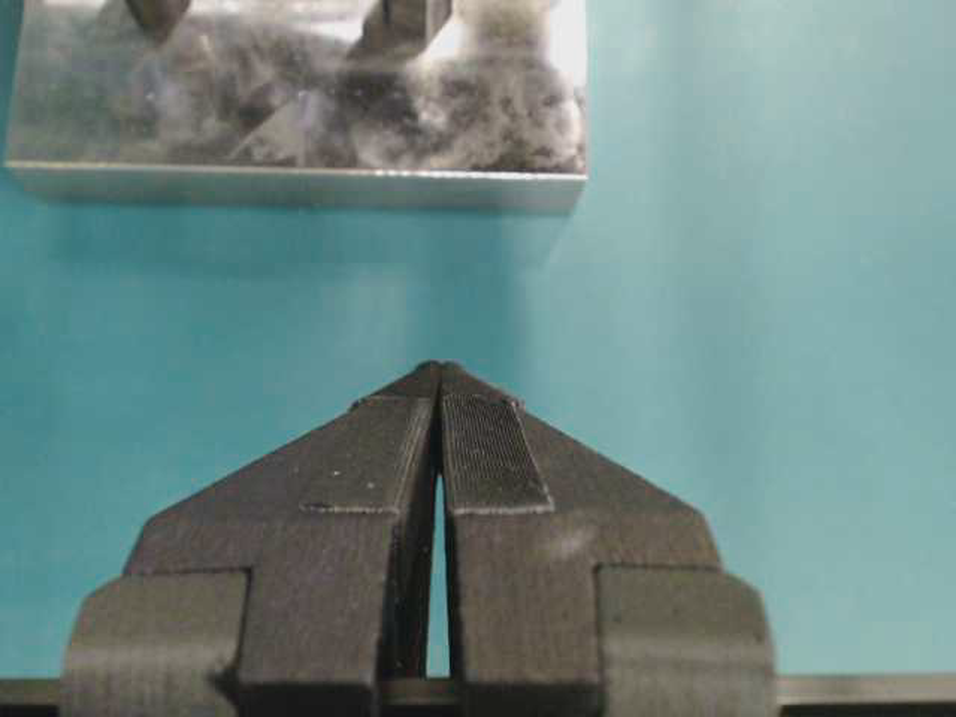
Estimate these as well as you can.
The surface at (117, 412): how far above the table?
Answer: ~0.00 metres.
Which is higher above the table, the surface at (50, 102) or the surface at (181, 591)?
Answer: The surface at (181, 591).
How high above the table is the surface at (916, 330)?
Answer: ~0.00 metres.
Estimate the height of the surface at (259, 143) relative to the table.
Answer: ~0.02 metres.
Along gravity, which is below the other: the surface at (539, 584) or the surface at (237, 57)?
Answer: The surface at (237, 57).
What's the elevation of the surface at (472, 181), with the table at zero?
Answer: ~0.02 metres.
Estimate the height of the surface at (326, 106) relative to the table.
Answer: ~0.02 metres.
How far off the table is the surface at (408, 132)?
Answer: ~0.02 metres.
